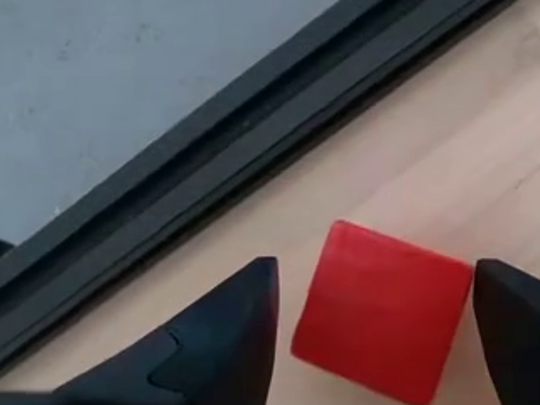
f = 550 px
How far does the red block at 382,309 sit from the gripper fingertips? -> ~6 millimeters
